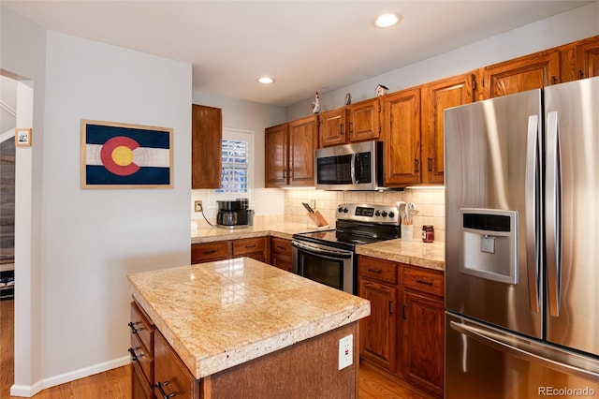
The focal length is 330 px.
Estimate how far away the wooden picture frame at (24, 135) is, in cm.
214.5
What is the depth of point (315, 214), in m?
3.641
